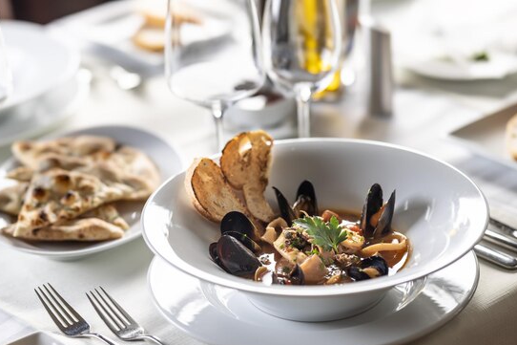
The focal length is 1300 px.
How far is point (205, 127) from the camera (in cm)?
138.8
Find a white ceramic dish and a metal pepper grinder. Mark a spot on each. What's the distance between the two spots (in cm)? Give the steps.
White ceramic dish: pixel (337, 187), depth ≈ 111.3 cm
Metal pepper grinder: pixel (379, 68), depth ≈ 137.5 cm
Gap across the image ≈ 14.5 cm
Depth gap = 137.5 − 111.3 = 26.2 cm
Total distance = √(gap across the image² + depth gap²) = √(14.5² + 26.2²) = 29.9 cm
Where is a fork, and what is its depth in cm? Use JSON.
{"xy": [84, 331], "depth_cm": 102.2}
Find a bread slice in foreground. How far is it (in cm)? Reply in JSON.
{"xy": [250, 169], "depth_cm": 109.4}
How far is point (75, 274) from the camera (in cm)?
111.9
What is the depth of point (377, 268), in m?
0.983
